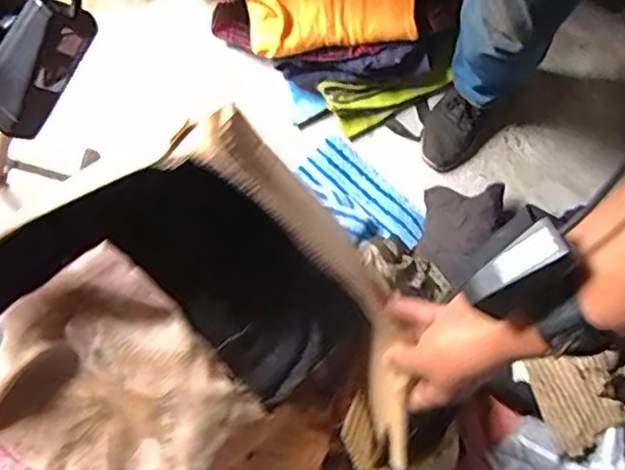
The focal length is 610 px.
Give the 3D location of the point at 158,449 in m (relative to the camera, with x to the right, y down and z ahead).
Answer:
(-0.117, 0.164, 0.500)

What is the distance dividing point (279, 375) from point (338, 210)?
0.60 metres

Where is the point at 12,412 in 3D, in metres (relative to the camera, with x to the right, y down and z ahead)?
(-0.227, 0.133, 0.501)

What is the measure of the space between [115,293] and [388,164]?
0.74 metres

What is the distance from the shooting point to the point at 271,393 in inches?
20.49

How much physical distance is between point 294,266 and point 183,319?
10.8cm

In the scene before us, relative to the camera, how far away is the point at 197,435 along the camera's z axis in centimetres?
48.3

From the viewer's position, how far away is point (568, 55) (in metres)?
1.10

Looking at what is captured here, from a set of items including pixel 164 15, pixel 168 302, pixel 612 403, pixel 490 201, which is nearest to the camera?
pixel 168 302

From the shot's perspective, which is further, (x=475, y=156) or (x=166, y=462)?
(x=475, y=156)

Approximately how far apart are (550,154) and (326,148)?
41.7 centimetres

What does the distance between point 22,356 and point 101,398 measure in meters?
0.07

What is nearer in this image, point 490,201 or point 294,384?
point 294,384

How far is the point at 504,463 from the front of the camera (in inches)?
31.96

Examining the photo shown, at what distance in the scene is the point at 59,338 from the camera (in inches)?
18.83

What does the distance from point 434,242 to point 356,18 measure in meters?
0.41

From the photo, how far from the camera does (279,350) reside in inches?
20.95

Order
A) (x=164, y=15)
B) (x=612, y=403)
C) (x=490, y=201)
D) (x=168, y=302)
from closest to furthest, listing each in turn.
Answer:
(x=168, y=302)
(x=612, y=403)
(x=490, y=201)
(x=164, y=15)

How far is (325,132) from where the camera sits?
1134mm

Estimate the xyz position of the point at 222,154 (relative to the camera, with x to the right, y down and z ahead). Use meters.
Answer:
(-0.063, -0.057, 0.437)

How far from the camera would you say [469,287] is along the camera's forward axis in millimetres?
369

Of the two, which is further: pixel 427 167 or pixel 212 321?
pixel 427 167

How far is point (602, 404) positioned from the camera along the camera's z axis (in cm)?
75.1
